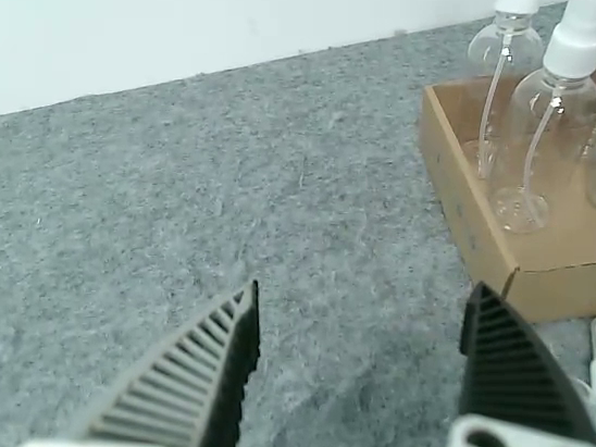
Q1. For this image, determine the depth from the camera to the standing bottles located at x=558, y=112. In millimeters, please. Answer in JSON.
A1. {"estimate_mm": 247}

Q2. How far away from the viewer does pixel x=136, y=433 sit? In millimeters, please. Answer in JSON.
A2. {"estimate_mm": 80}

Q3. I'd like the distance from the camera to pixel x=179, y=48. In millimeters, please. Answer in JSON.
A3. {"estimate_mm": 441}

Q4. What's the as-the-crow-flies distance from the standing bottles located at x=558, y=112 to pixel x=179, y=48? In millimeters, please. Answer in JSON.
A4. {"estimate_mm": 323}

